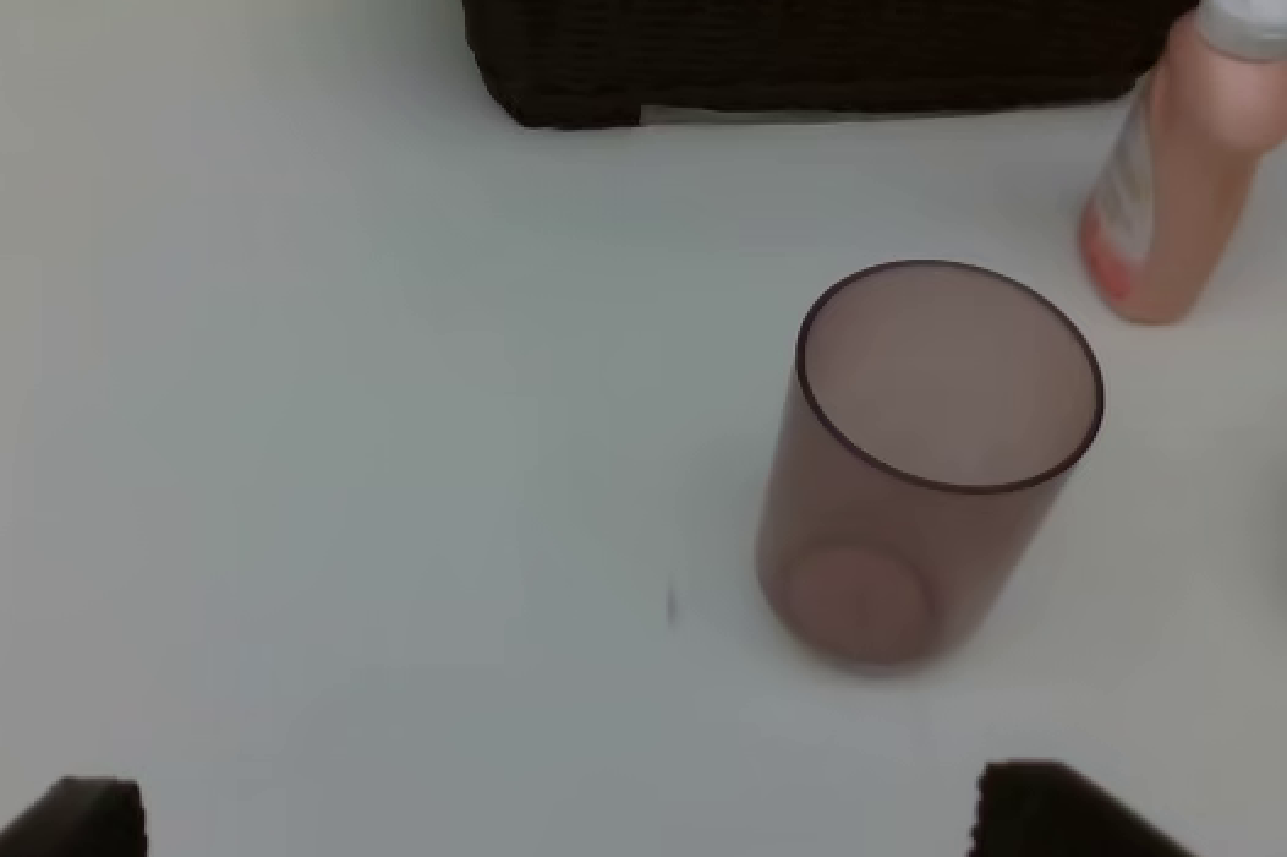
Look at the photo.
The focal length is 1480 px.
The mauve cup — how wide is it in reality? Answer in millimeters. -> 65 mm
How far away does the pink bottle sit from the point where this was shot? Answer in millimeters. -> 419 mm
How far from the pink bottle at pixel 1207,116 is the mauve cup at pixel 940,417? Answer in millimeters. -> 128 mm
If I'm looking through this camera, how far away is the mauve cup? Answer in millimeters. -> 376 mm
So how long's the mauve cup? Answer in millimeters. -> 106 mm
